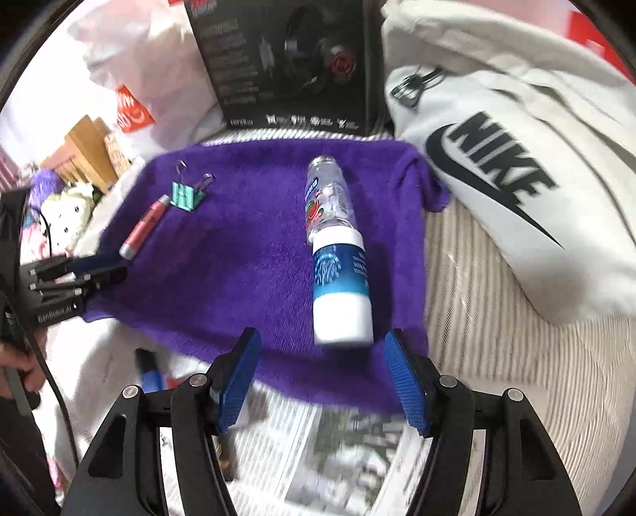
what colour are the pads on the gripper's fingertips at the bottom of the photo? bright blue
Need depth of the blue-and-white tube at x=341, y=286 from the camera. (Unit: cm) No need to be exact. Answer in a sentence. From where the picture was taken, the blue-and-white tube at x=341, y=286 is about 14 centimetres away.
What's the camera's distance to the white Nike bag at x=508, y=167 in cm? No need to be exact. Answer in a sentence. Seen from the camera, the white Nike bag at x=508, y=167 lies at a depth of 13 centimetres.
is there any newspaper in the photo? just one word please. yes
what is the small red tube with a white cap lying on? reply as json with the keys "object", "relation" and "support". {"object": "red tube with white cap", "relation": "on", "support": "purple towel"}
Along the viewing direction, how far away is point x=458, y=259 in cm? No need to be exact. Answer in a sentence. Point x=458, y=259 appears at a camera distance of 19 centimetres.
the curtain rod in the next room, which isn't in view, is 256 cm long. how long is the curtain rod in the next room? the curtain rod in the next room is 256 cm long.
